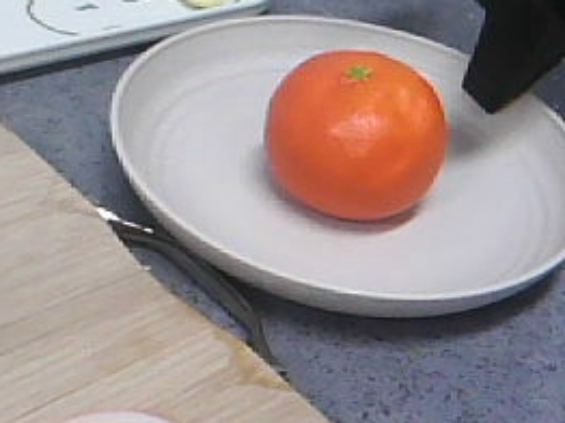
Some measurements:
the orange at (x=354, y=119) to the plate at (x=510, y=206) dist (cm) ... 10
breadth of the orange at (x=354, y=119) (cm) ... 7
